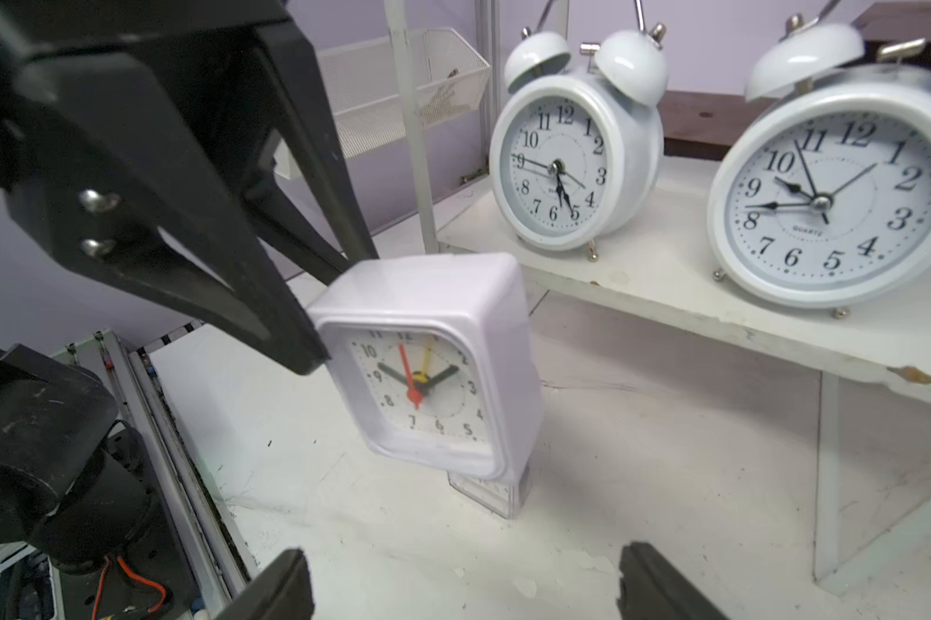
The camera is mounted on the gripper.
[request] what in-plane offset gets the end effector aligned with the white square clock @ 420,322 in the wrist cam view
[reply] 1.1 cm to the left and 4.9 cm up, then it's aligned.
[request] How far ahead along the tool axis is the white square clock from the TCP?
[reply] 2.5 cm forward.
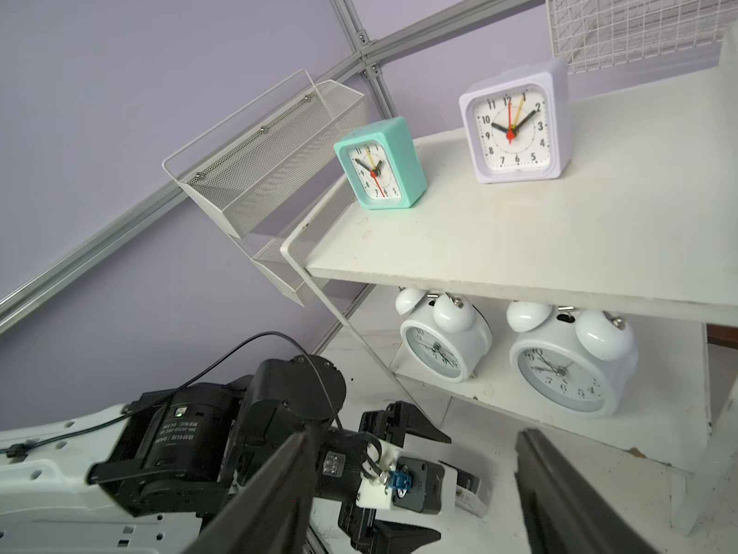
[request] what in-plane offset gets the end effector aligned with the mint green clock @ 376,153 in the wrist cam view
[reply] 3.1 cm to the left and 5.6 cm up, then it's aligned.
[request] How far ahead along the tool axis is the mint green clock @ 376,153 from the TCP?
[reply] 19.8 cm forward.
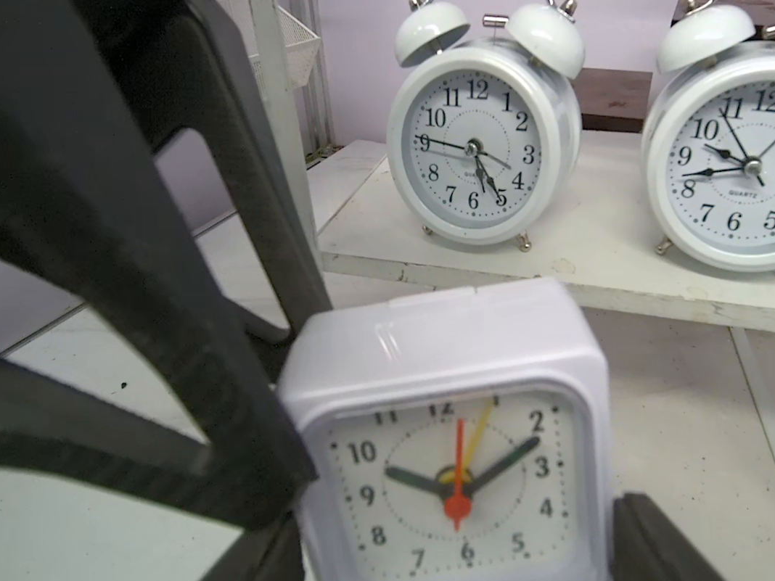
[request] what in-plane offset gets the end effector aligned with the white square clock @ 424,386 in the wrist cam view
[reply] 0.5 cm to the left and 3.3 cm up, then it's aligned.
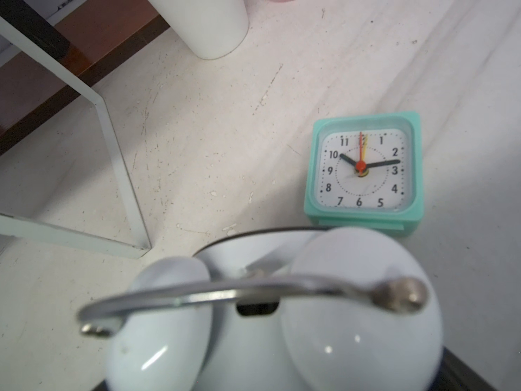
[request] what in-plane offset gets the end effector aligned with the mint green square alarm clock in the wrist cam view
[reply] 4.1 cm to the right and 4.1 cm up, then it's aligned.
